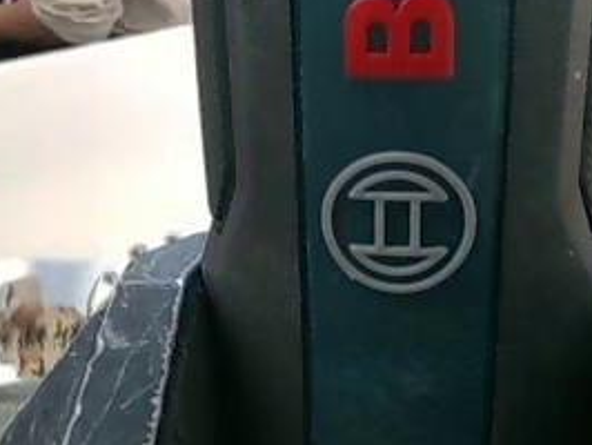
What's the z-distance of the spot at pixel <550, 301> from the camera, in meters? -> 0.07
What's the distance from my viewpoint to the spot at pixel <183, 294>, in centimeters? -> 7
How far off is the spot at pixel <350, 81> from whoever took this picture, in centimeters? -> 6
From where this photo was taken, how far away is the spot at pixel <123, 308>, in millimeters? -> 72
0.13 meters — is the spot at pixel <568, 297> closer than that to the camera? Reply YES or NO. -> YES
